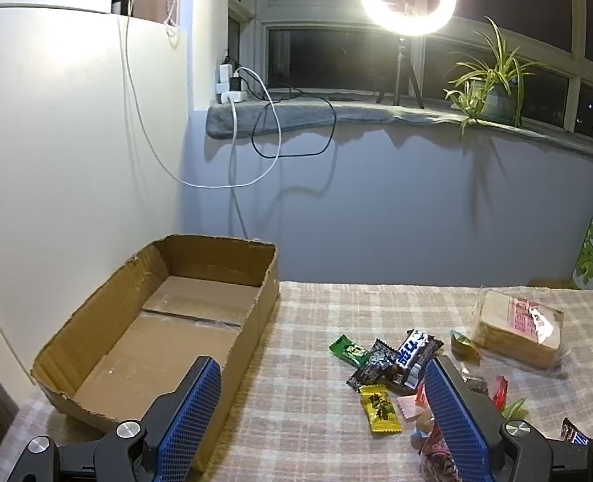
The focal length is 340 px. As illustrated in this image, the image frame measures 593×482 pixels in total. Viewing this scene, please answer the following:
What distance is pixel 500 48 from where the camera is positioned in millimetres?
669

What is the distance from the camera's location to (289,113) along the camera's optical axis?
0.73m

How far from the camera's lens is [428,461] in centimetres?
19.8

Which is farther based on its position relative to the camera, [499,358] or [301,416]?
[499,358]

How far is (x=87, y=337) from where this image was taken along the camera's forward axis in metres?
0.29

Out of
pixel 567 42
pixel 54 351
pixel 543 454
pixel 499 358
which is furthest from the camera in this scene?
pixel 567 42

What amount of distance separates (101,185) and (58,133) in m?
0.12

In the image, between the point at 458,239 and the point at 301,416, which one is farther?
the point at 458,239

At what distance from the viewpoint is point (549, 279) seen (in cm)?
84.7

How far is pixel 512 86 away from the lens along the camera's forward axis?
64.5 centimetres

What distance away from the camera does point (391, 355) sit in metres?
0.28

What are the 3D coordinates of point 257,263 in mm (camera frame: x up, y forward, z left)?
(-27, 408, 47)

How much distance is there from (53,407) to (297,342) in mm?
269

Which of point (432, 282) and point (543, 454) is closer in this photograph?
point (543, 454)

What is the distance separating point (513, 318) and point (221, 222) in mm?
716

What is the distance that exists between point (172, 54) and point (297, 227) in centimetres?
51.5

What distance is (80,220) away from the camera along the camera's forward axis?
1.291 ft

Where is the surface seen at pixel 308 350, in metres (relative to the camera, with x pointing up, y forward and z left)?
(-0.110, 0.329, -0.011)

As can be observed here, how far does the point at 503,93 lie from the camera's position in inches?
25.74

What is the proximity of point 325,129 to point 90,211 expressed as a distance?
0.53 meters

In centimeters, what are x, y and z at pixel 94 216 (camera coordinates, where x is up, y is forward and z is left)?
(4.1, 42.4, 29.0)

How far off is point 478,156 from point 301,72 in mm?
958

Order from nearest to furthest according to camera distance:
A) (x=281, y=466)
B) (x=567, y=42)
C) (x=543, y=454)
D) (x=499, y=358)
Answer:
(x=543, y=454) → (x=281, y=466) → (x=499, y=358) → (x=567, y=42)
